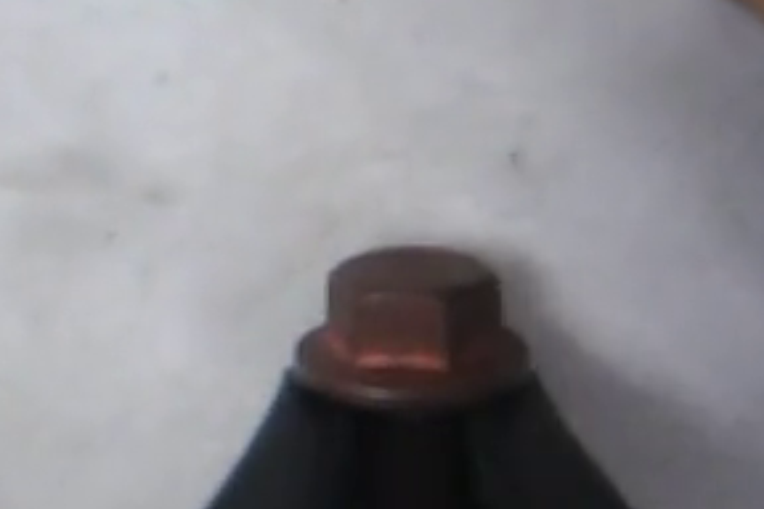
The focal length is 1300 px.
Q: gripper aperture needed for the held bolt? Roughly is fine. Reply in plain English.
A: 18 millimeters wide.
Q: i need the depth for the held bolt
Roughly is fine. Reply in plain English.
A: The depth is 112 millimeters.
